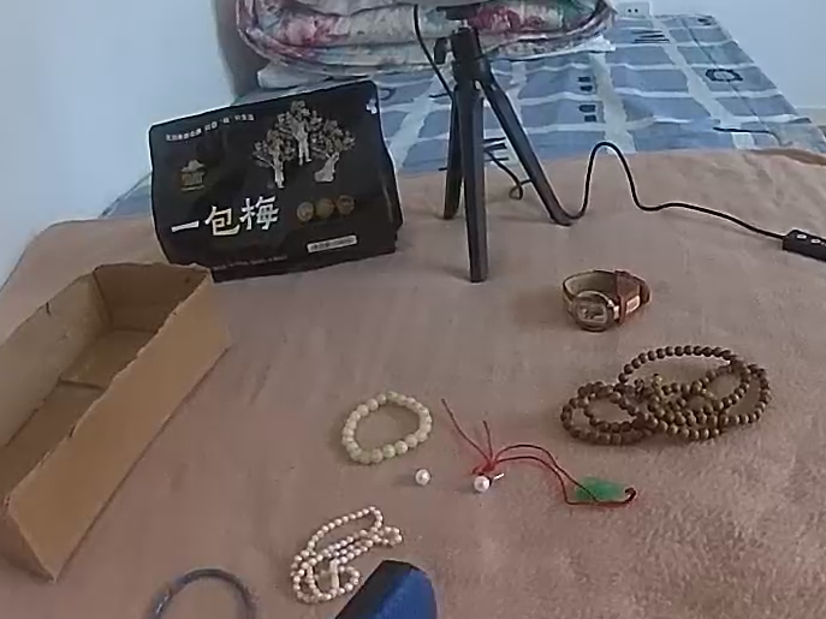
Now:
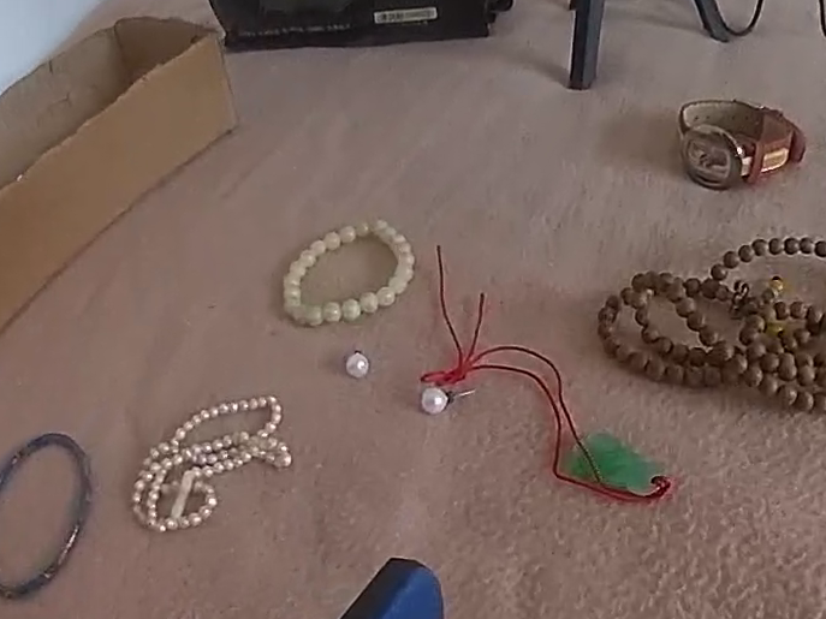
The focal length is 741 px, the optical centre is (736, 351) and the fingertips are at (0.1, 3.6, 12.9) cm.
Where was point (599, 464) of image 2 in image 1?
[592, 492]
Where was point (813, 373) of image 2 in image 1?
[694, 418]
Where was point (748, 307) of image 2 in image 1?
[646, 393]
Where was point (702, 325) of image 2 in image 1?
[628, 405]
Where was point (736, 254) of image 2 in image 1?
[630, 365]
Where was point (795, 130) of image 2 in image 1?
[640, 282]
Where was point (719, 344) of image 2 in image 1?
[640, 413]
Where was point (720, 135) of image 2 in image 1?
[595, 295]
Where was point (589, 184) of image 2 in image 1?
[517, 345]
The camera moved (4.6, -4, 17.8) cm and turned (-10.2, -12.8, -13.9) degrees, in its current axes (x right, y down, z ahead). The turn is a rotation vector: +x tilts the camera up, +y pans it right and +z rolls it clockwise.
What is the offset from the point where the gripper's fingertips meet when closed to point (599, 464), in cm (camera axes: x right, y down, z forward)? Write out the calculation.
Match in image 1: (592, 492)
Lens distortion: small
Without the rotation = (592, 492) rotated by (10.2, 12.8, 13.9) degrees = (746, 340)
Shift in x = 746 - 599 = 147 px
Pixels from centre = 746 - 736 = 10 px
Depth = (focal length * move right - pixels from centre * move ahead) / shift = (741 * 4.6 - 10 * 17.8) / 147 = (3408.6 - 178) / 147 = 3230.6 / 147 = 22.0 cm
Right of the camera = (x - centre x) * depth / focal length = (599 - 736) * 22.0 / 741 = -4.1 cm
Down from the camera = (y - centre y) * depth / focal length = (464 - 351) * 22.0 / 741 = 3.4 cm
From the fingertips = (right, down, depth) - fingertips = (-4.1, 3.4, 22.0) - (0.1, 3.6, 12.9) = (-4.2, -0.2, 9.1) cm
Would the fingertips close on that exact spot? no
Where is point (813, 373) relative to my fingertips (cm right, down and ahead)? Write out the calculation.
Match in image 1: (694, 418)
Lens distortion: small
Without the rotation = (694, 418) rotated by (10.2, 12.8, 13.9) degrees = (861, 295)
Shift in y = 295 - 373 = -78 px
Pixels from centre = 295 - 351 = -56 px
Depth = (focal length * move down - pixels from centre * move ahead) / shift = (741 * (-4) - (-56) * 17.8) / (-78) = (-2964 - (-996.8)) / (-78) = -1967.2 / (-78) = 25.2 cm
Right of the camera = (x - centre x) * depth / focal length = (813 - 736) * 25.2 / 741 = 2.6 cm
Down from the camera = (y - centre y) * depth / focal length = (373 - 351) * 25.2 / 741 = 0.7 cm
From the fingertips = (right, down, depth) - fingertips = (2.6, 0.7, 25.2) - (0.1, 3.6, 12.9) = (2.5, -2.9, 12.3) cm
Would the fingertips close on that exact spot? no
